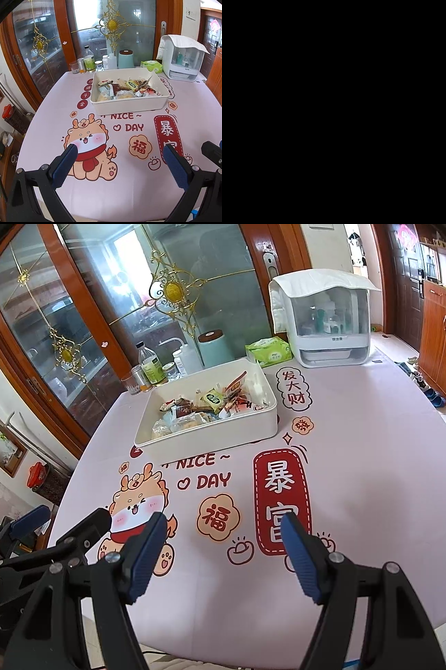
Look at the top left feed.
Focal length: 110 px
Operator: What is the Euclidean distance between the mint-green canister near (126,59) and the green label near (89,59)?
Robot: 9.8 inches
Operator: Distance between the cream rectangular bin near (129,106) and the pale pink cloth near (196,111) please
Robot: 14.1 inches
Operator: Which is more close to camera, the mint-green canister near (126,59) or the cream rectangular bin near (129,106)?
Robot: the cream rectangular bin
